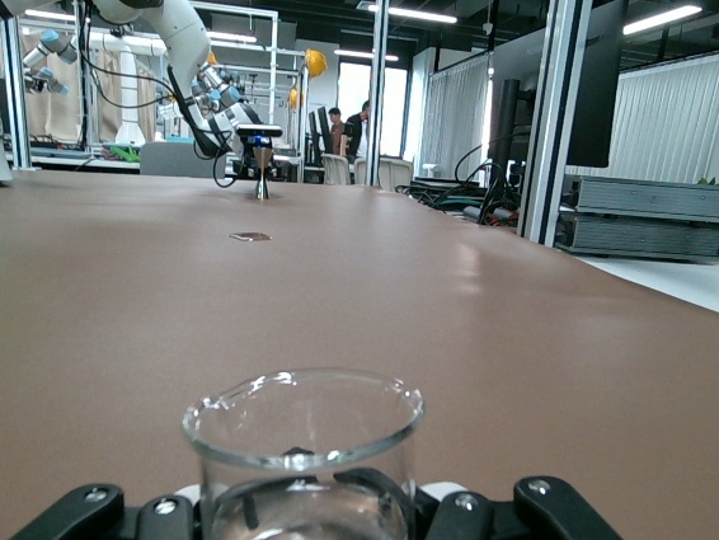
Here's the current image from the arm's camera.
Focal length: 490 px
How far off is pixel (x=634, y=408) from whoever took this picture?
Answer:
Roughly 0.249 m.
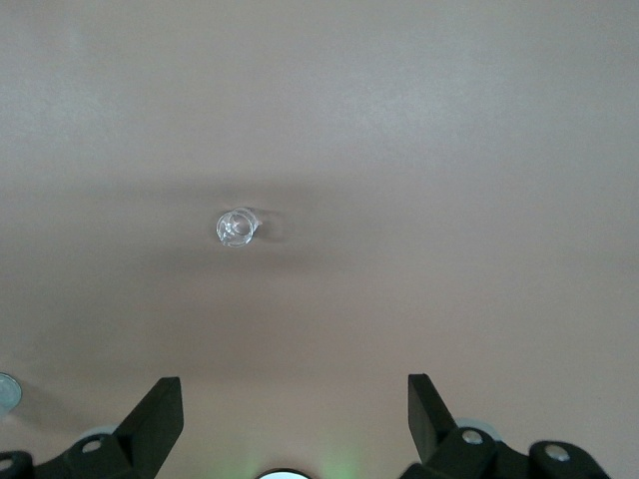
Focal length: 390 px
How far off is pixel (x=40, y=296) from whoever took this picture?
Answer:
Roughly 0.635 m.
